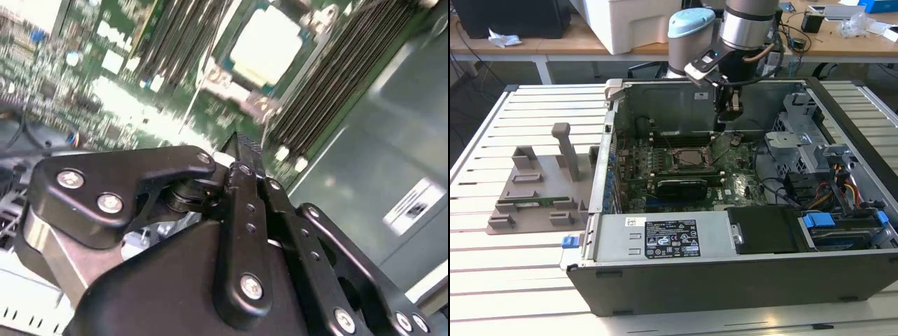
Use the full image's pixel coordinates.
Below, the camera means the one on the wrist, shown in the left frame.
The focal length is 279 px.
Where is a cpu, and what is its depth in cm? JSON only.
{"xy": [268, 46], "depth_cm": 20.7}
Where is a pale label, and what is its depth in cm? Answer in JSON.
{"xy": [413, 203], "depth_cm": 14.9}
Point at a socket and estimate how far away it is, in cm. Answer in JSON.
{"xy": [225, 75], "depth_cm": 21.8}
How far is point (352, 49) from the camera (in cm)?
21.7
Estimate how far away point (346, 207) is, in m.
0.19
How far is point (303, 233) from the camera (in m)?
0.10
